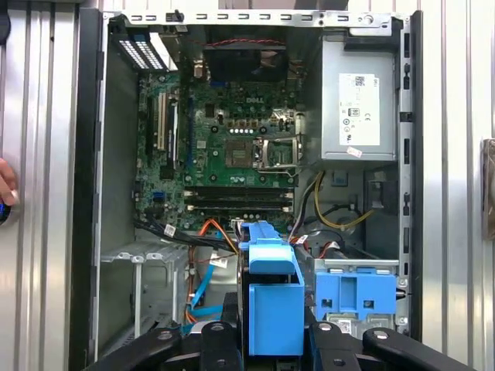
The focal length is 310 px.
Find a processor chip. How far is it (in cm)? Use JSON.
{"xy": [237, 150], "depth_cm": 46.9}
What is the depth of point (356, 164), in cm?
35.8
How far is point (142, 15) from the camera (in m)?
0.319
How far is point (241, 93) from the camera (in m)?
0.472
